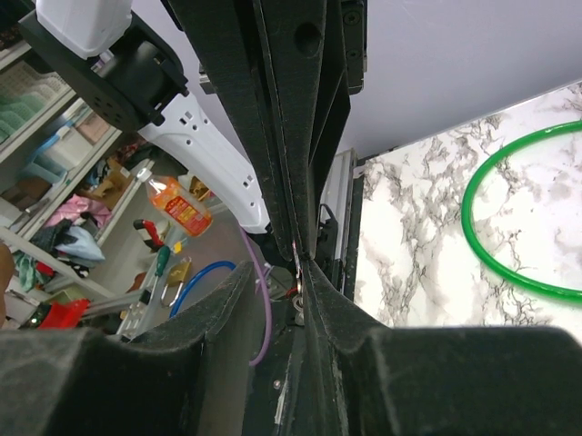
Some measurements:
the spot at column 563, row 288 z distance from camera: 35.4 cm
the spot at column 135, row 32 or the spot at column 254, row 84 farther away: the spot at column 135, row 32
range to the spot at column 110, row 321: 88.4 cm
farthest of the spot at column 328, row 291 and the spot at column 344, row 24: the spot at column 344, row 24
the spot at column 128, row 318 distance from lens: 82.4 cm
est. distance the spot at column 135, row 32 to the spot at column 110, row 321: 75.0 cm
